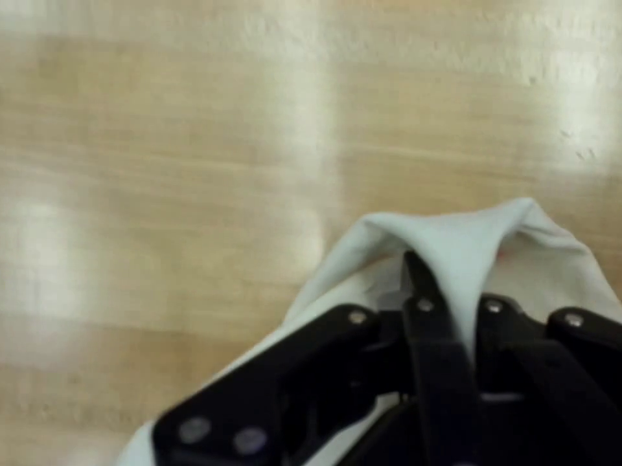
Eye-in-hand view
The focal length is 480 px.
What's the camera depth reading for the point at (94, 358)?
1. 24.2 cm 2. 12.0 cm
1
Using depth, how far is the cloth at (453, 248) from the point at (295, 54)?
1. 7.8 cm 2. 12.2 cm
2
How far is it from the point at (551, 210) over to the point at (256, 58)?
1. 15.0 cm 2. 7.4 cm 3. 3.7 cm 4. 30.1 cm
1
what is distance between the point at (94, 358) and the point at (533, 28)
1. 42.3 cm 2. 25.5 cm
2
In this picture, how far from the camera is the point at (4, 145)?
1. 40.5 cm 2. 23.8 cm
2
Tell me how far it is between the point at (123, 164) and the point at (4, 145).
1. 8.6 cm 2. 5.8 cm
2
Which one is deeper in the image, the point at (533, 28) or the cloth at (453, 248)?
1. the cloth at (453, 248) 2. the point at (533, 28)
2
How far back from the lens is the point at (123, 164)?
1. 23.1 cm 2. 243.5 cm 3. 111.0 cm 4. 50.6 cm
1
